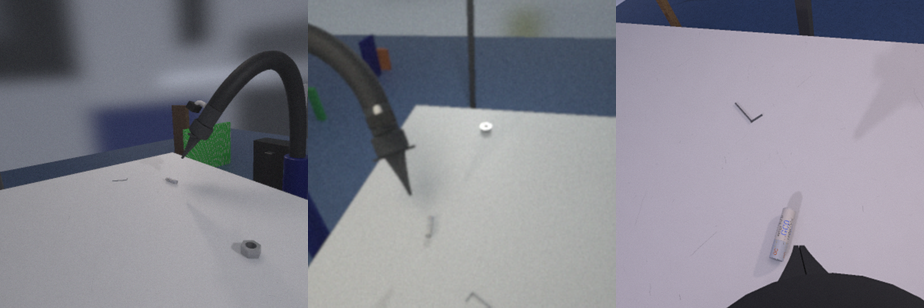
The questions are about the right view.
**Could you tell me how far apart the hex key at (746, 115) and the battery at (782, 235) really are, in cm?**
19.0 cm

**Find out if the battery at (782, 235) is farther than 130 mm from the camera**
yes

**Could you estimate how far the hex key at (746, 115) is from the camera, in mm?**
346 mm

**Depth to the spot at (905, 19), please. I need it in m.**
1.888 m

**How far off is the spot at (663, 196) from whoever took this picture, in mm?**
303 mm

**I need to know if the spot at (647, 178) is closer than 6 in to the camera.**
no

